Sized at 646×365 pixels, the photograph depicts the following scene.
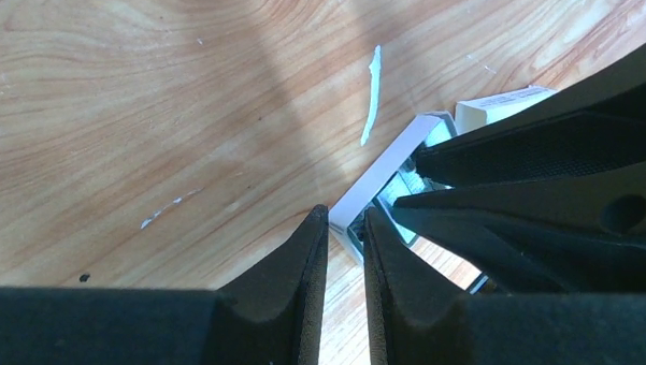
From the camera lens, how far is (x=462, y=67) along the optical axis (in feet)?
0.594

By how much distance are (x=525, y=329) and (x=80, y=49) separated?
0.359 ft

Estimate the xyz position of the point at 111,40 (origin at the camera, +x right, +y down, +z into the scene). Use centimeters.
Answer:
(-5.0, -3.4, 11.0)

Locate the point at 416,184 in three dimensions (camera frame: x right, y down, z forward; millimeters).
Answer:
(33, 0, 164)

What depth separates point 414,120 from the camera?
0.170m

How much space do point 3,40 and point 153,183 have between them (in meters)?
0.045

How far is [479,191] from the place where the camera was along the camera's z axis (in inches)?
4.78

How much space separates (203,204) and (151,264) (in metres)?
0.021

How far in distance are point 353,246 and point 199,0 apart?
9.1cm

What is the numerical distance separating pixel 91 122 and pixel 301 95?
59 millimetres

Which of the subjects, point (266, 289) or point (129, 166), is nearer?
point (266, 289)

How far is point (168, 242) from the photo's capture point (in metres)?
0.129

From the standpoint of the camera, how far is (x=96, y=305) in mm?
36

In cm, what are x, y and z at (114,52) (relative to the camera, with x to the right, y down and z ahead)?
(-5.0, -3.1, 11.1)

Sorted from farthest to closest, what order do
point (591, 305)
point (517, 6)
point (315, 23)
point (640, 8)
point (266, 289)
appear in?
point (640, 8), point (517, 6), point (315, 23), point (266, 289), point (591, 305)

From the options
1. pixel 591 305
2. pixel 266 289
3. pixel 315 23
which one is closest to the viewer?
pixel 591 305

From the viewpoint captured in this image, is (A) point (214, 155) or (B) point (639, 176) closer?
(B) point (639, 176)

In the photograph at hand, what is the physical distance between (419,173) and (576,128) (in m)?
0.060

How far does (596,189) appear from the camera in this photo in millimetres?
93

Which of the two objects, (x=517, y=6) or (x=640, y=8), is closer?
(x=517, y=6)

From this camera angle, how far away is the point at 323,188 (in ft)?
0.510

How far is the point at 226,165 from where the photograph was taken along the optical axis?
134 millimetres

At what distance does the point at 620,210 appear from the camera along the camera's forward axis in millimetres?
87
